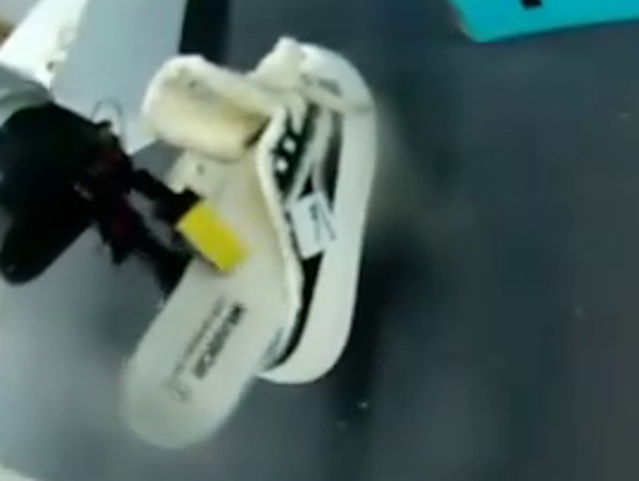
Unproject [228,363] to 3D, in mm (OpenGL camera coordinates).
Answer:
(-49, -66, -262)

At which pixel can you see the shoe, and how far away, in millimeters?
[261,252], 298 millimeters

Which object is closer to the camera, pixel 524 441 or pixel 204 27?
pixel 524 441

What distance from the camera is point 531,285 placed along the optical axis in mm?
271

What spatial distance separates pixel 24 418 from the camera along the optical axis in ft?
1.722

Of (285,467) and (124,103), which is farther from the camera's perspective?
(124,103)

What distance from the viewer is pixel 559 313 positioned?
0.256m

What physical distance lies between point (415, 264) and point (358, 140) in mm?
93

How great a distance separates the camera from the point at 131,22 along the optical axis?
20.91 inches

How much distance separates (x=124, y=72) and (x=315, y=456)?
17.07 inches

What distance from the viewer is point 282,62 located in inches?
12.98

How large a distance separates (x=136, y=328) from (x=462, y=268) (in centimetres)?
30.8

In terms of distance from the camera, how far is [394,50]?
1.275 feet

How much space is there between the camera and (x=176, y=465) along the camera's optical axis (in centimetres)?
36.2

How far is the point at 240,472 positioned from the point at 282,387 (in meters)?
0.070

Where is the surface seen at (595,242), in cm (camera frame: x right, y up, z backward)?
(16.0, 0.6, -25.8)

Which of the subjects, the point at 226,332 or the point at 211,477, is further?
the point at 211,477

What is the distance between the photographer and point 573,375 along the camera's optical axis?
0.789 ft
